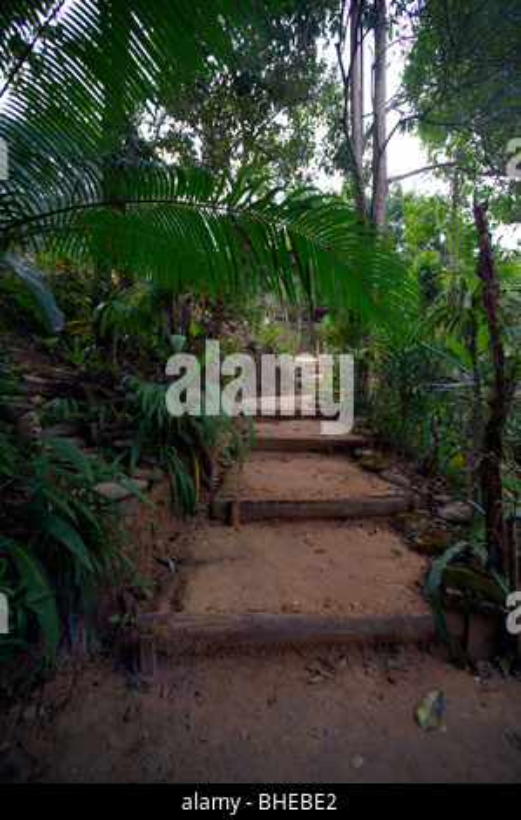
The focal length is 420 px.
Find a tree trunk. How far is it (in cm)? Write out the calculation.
Location: (495, 400)
Edge pixels: (485, 205), (502, 571)
Size in the image = √((502 - 485)² + (571 - 205)²) = 366 px
True size ≈ 153.8 cm
Distance = focal length × true size / size in the image = 420 × 153.8 / 366 = 176.5 cm
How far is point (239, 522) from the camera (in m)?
2.708
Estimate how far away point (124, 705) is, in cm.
161.0
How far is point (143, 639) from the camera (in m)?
1.728
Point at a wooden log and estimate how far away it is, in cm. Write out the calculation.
Location: (281, 630)
Edge pixels: (138, 627), (434, 630)
Size in the image = √((434 - 138)² + (630 - 627)²) = 296 px
True size ≈ 129.0 cm
Distance = focal length × true size / size in the image = 420 × 129.0 / 296 = 183.0 cm
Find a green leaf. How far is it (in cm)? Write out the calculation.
Location: (39, 594)
Edge pixels: (14, 543), (54, 655)
Size in the image = √((54 - 14)² + (655 - 543)²) = 119 px
True size ≈ 43.5 cm
Distance = focal length × true size / size in the image = 420 × 43.5 / 119 = 153.5 cm
